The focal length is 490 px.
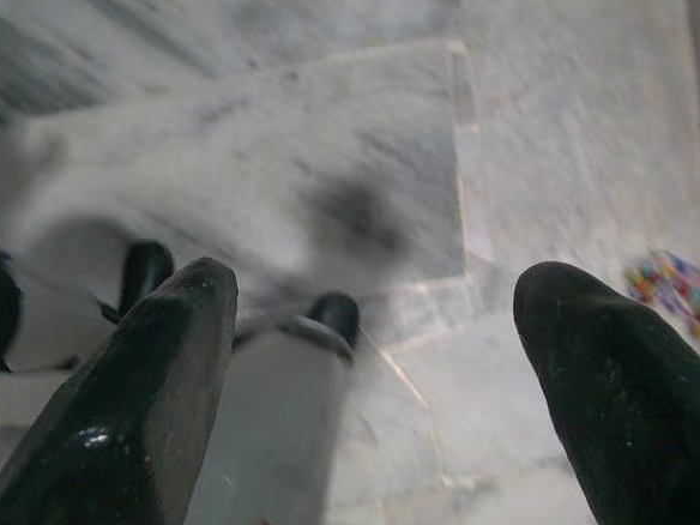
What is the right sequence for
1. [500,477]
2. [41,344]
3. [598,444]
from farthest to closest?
1. [500,477]
2. [41,344]
3. [598,444]

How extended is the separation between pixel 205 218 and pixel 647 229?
58.9cm

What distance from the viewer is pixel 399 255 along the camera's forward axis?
2.129 feet

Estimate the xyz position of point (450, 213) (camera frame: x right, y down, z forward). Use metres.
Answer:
(0.132, -0.065, 0.649)

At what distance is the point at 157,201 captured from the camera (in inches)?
25.86

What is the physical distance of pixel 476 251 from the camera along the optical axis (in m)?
0.648

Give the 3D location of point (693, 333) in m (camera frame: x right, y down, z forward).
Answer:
(0.438, 0.091, 0.631)

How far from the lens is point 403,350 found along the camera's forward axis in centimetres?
64.8

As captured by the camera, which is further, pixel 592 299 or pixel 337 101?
pixel 337 101

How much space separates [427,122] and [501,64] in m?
0.129

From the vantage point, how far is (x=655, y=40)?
2.140 ft

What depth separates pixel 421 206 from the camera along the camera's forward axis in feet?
2.131

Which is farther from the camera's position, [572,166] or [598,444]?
[572,166]

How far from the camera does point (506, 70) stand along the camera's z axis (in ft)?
2.141

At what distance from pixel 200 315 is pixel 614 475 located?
0.213 ft

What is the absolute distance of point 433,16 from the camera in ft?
2.143

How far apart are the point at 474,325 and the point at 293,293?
0.243 m

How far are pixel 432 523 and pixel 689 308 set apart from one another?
0.434 m

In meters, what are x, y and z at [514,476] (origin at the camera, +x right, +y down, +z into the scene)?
(0.215, 0.279, 0.644)

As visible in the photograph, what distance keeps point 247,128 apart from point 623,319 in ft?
2.099

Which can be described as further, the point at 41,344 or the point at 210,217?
the point at 210,217

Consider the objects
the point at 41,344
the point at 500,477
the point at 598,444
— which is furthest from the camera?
the point at 500,477

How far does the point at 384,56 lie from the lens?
653 millimetres
